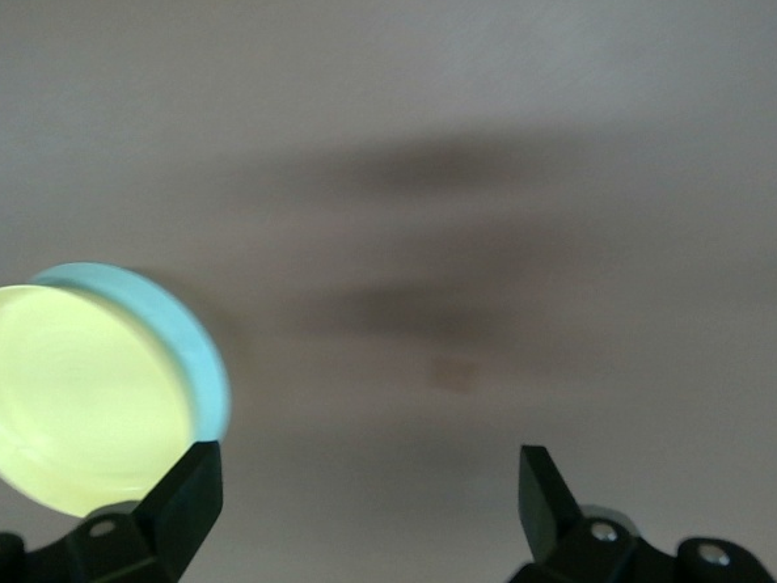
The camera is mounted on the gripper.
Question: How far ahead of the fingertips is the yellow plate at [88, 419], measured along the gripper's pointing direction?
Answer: 7.9 inches

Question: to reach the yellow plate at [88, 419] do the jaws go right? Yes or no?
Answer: no

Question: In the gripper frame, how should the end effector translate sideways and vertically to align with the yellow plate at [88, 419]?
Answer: left: 8.7 inches / down: 2.9 inches

